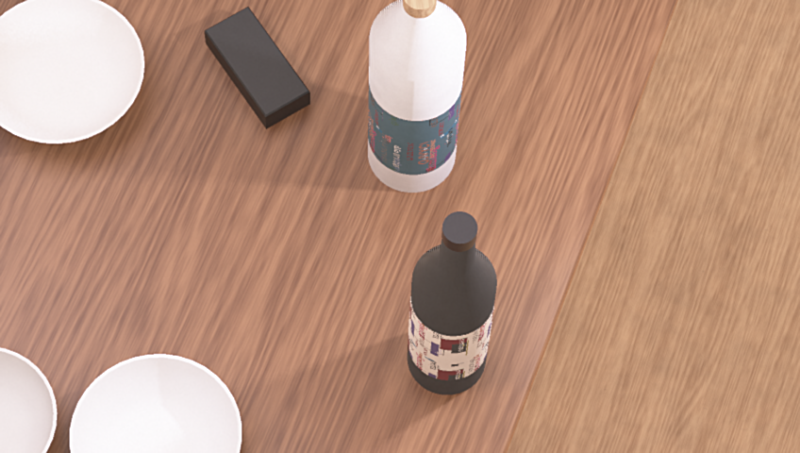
The image puts the bowl near (x=66, y=69) at a depth of 2.32 m.
Relative to the camera, the point at (x=426, y=105) sits at a depth of 2.11 m.
The camera sees the bottle near (x=414, y=93) at a depth of 2.09 m.
The estimated depth of the point at (x=414, y=417) from the camera is 2.18 m.
In this image, the depth of the block near (x=257, y=67) is roughly 2.30 m.
From where the picture was taken, the point at (x=224, y=41) is about 2.31 m away.
